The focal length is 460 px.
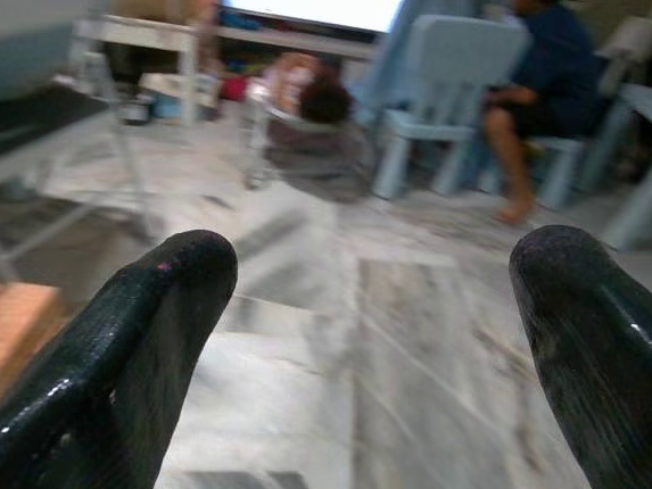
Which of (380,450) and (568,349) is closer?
(568,349)

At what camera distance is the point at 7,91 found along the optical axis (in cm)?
91.5

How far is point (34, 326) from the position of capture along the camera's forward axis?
0.800 m

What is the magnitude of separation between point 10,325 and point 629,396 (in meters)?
0.926

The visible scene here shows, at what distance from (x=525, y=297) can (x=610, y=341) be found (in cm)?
2.6

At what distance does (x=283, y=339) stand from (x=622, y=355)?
103.4 centimetres

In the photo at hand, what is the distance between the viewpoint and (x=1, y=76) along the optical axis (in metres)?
0.865

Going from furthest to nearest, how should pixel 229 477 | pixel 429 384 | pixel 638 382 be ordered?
1. pixel 429 384
2. pixel 229 477
3. pixel 638 382

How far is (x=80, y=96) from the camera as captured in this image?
1.025m

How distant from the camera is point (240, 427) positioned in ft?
2.936

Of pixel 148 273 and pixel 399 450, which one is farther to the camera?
pixel 399 450

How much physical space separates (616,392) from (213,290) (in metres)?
0.071

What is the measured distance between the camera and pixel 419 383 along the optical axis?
102.9cm

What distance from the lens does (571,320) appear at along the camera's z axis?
0.254 ft

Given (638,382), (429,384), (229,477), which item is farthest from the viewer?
(429,384)

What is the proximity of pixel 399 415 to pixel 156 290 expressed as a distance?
3.209 ft

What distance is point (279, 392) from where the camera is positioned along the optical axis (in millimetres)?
960

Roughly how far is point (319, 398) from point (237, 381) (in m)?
0.174

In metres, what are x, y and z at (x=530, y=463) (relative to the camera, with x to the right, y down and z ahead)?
(0.406, 0.434, 0.918)

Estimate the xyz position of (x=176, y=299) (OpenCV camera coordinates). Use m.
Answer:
(-0.024, 0.009, 0.075)

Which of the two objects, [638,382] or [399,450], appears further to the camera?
[399,450]

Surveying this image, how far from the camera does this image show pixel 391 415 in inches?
37.88

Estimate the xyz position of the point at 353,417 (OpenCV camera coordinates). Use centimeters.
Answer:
(5.6, 35.4, 94.5)
